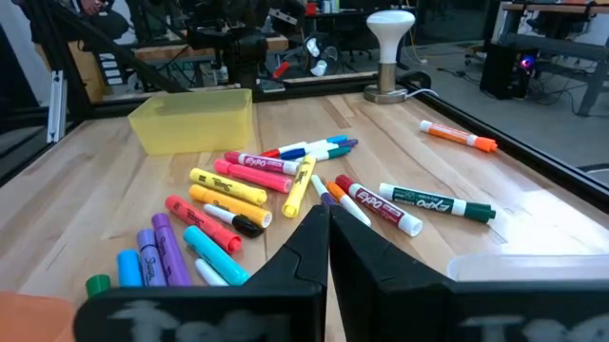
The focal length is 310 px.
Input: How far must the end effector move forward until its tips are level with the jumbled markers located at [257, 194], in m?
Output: about 0.236 meters
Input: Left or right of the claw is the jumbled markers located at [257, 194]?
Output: left
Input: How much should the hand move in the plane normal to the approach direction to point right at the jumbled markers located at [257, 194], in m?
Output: left by 0.064 meters; down by 0.100 meters
